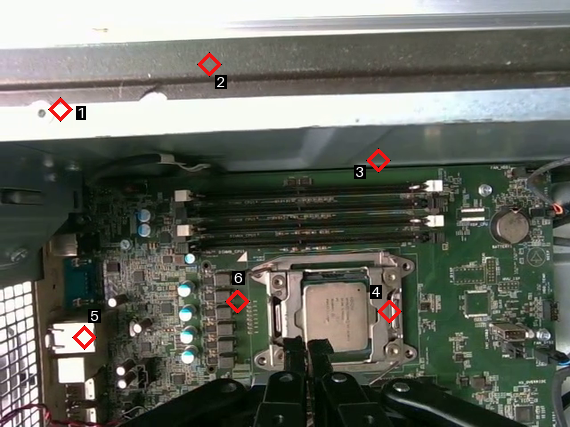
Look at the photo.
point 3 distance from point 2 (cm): 14.2
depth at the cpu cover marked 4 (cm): 21.7
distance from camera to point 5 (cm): 19.2
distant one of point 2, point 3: point 3
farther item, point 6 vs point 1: point 6
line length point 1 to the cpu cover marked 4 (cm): 20.0
